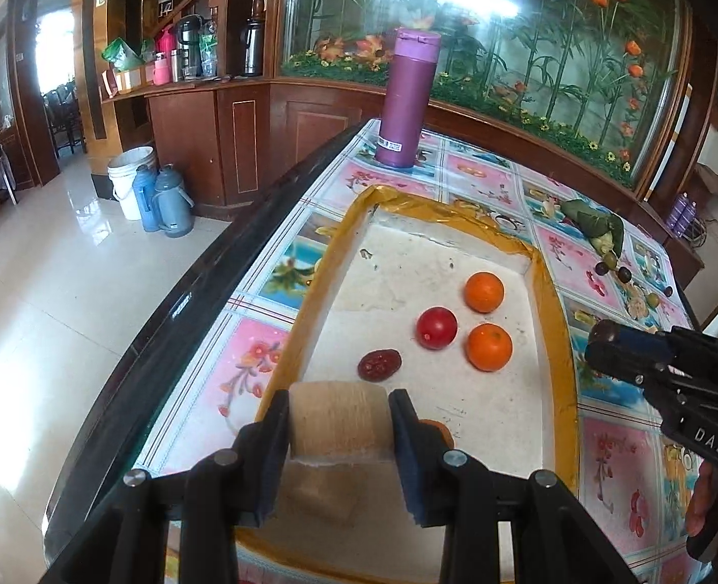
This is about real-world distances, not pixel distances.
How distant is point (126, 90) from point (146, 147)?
38.8 centimetres

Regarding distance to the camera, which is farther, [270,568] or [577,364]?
[577,364]

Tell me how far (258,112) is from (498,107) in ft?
3.385

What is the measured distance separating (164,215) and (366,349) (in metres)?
1.505

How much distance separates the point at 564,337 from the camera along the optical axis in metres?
0.205

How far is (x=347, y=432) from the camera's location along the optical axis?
91 mm

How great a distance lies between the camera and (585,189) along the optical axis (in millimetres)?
1090

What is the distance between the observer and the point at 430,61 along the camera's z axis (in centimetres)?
33.4

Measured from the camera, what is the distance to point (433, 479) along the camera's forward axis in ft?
0.227

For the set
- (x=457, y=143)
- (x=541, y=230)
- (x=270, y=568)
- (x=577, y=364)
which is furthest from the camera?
(x=457, y=143)

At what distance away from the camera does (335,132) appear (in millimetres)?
1248

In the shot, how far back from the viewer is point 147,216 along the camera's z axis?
131.3 cm

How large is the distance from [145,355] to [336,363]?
0.445 ft

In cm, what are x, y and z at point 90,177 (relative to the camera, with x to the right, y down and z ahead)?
(-231.8, -108.1, 185.4)

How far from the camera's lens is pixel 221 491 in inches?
2.31

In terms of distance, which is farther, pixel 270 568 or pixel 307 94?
pixel 307 94

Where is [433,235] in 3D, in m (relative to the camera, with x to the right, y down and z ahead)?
(0.075, -0.057, 0.306)

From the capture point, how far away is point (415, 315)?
0.244m

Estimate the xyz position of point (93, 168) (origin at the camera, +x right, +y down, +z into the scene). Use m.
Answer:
(-1.783, -0.907, 1.445)

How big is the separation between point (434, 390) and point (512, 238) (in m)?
0.182

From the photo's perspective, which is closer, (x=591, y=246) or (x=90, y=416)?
(x=90, y=416)

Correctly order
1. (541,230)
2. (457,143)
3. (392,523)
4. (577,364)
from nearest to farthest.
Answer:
(392,523) < (577,364) < (541,230) < (457,143)

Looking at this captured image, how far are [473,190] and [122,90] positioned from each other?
1793 millimetres
